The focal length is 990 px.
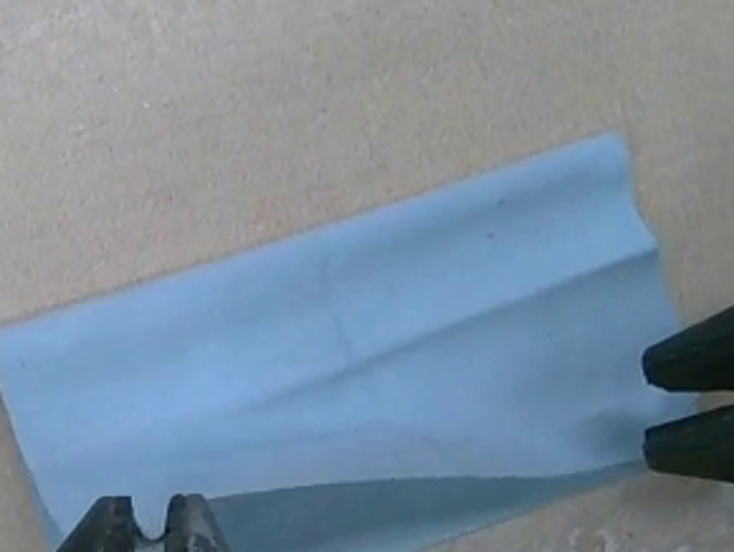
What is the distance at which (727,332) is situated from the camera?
17.6 cm

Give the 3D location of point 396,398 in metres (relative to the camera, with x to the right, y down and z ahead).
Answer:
(0.005, 0.025, 0.199)

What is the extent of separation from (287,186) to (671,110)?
0.289 feet

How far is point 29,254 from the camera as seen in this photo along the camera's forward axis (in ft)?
0.604

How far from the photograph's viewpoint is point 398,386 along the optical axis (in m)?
0.200

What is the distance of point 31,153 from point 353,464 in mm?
88

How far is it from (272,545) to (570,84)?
0.117 m

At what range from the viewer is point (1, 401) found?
0.178 metres

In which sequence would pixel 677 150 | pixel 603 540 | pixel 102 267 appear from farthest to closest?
pixel 677 150 → pixel 603 540 → pixel 102 267

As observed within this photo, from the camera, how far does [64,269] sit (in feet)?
0.608

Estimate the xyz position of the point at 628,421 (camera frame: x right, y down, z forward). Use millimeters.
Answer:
(53, 31, 213)

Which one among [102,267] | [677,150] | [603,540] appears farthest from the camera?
[677,150]

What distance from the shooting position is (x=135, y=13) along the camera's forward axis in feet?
0.652

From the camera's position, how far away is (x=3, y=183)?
185mm

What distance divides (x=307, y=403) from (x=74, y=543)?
0.262 ft

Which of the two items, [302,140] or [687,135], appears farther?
[687,135]

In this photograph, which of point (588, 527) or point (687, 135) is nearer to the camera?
point (588, 527)

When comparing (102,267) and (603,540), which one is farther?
(603,540)

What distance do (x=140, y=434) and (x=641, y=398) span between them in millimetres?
104

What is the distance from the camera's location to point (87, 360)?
0.600ft

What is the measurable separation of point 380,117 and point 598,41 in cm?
5.3

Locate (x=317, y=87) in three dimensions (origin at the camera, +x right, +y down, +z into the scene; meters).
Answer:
(-0.011, -0.039, 0.207)

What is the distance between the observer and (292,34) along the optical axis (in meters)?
0.208
